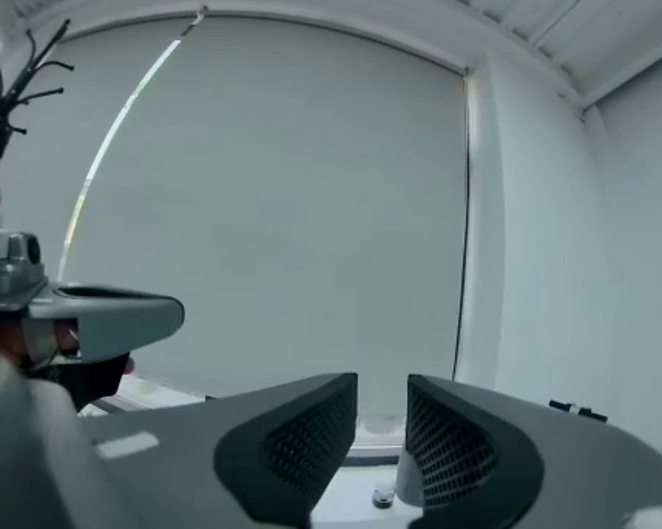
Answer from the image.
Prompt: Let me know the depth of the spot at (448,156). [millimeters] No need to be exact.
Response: Somewhere near 910 millimetres.

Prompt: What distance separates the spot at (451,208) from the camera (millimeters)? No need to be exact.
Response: Close to 871 millimetres.

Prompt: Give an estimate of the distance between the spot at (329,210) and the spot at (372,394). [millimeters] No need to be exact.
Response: roughly 673 millimetres

